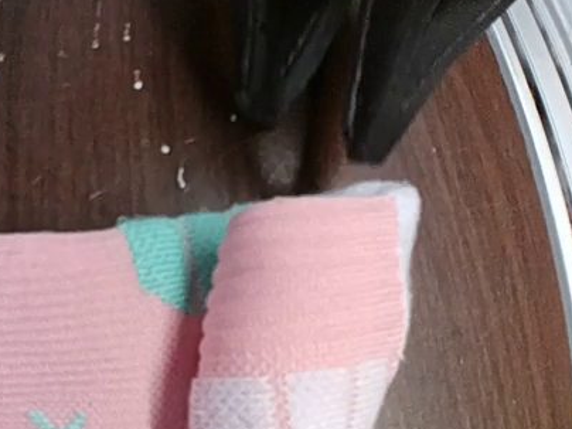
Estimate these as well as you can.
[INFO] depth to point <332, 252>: 8.3 centimeters.
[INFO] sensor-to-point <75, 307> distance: 8.2 centimeters.
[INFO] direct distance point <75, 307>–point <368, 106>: 7.1 centimeters.
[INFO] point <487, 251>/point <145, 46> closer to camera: Point <145, 46>.
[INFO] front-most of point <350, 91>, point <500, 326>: Point <350, 91>.
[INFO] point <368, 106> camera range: 9.7 centimeters.
